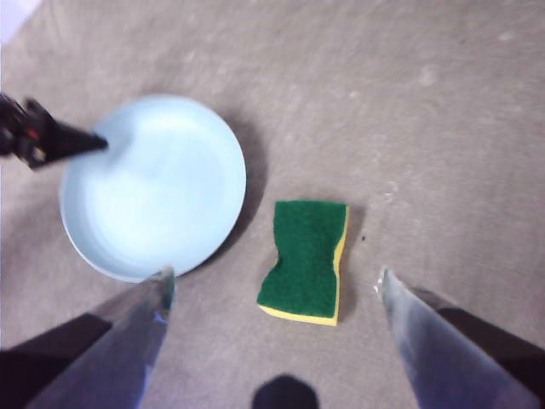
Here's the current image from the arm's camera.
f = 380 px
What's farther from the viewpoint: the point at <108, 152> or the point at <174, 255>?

The point at <108, 152> is further.

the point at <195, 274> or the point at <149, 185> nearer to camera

the point at <195, 274>

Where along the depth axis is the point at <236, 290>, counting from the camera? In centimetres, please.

36.8 cm from the camera.

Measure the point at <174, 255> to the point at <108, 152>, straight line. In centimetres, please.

Best guess: 16.1 cm.

